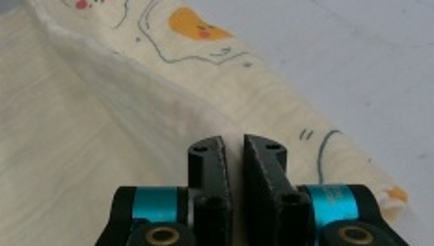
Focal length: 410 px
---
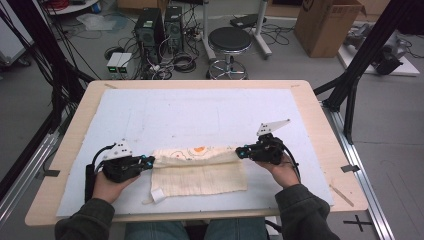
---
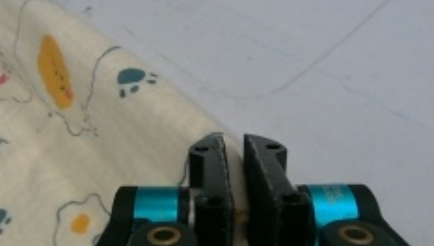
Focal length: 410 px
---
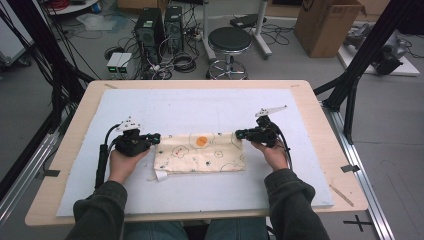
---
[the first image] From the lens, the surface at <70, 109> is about 9.1 in away.
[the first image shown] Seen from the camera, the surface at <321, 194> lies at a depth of 3.3 in.
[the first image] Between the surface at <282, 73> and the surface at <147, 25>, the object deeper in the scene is the surface at <147, 25>.
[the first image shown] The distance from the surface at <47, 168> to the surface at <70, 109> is 1.6 in.
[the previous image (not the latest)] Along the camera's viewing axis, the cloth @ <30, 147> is 8.1 in out.
